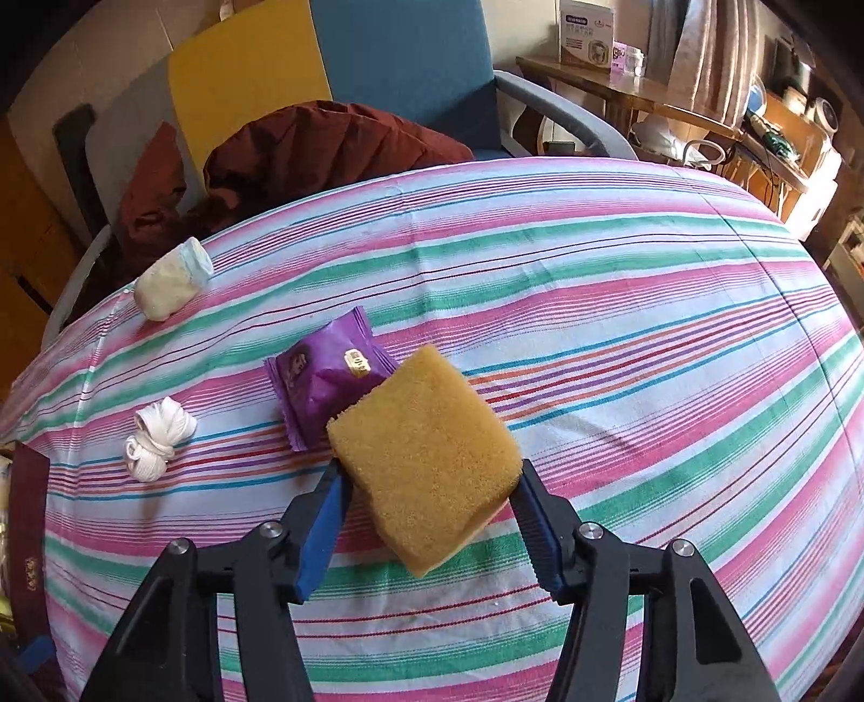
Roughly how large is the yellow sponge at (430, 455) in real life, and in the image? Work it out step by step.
Actual size ≈ 5.2 cm
Edges: (370, 505), (490, 407)
Size in the image = √((490 − 370)² + (505 − 407)²) = 155 px
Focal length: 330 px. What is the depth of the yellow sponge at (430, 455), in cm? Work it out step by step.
Depth = focal length × actual size ÷ size in the image = 330 × 5.2 ÷ 155 = 11.1 cm
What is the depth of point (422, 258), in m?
0.21
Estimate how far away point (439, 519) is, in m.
0.10
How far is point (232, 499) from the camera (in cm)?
14.2
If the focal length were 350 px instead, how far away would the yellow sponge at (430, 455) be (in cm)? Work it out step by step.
Depth = focal length × actual size ÷ size in the image = 350 × 5.2 ÷ 155 = 11.7 cm
